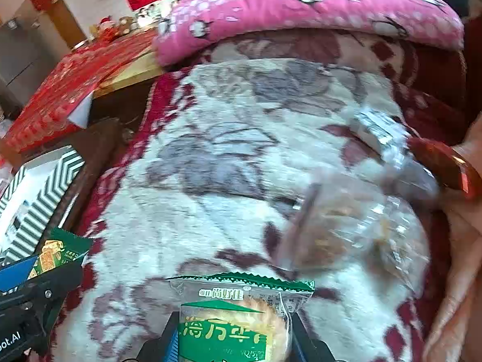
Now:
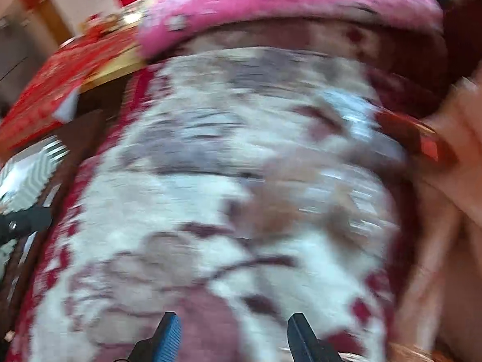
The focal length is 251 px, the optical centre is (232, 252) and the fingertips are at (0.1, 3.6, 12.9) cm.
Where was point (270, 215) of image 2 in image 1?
[309, 245]
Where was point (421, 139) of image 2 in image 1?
[455, 173]
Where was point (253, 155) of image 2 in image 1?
[288, 178]
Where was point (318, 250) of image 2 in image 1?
[358, 283]
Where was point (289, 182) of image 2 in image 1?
[328, 210]
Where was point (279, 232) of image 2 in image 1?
[319, 264]
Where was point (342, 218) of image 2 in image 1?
[380, 251]
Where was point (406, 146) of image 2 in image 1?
[438, 176]
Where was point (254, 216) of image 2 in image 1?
[292, 245]
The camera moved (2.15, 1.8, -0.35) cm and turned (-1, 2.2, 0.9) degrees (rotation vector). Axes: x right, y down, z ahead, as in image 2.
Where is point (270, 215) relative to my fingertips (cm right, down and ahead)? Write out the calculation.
In image 1: (309, 245)
Lens distortion: too large to triangulate
Estimated depth ≈ 16.1 cm
Right of the camera = (x - centre x) * depth / focal length = (270 - 232) * 16.1 / 251 = 2.4 cm
Down from the camera = (y - centre y) * depth / focal length = (215 - 252) * 16.1 / 251 = -2.4 cm
Offset = (right, down, depth) - fingertips = (2.4, -2.4, 16.1) - (0.1, 3.6, 12.9) = (2.3, -6.0, 3.2) cm
Would the fingertips close on that exact spot? no
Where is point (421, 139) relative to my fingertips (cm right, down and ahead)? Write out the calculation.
In image 1: (455, 173)
Lens distortion: too large to triangulate
Estimated depth ≈ 12.8 cm
Right of the camera ≈ 13.5 cm
Down from the camera ≈ -8.1 cm
Offset = (right, down, depth) - fingertips = (13.5, -8.1, 12.8) - (0.1, 3.6, 12.9) = (13.4, -11.7, -0.1) cm
Would the fingertips close on that exact spot? no
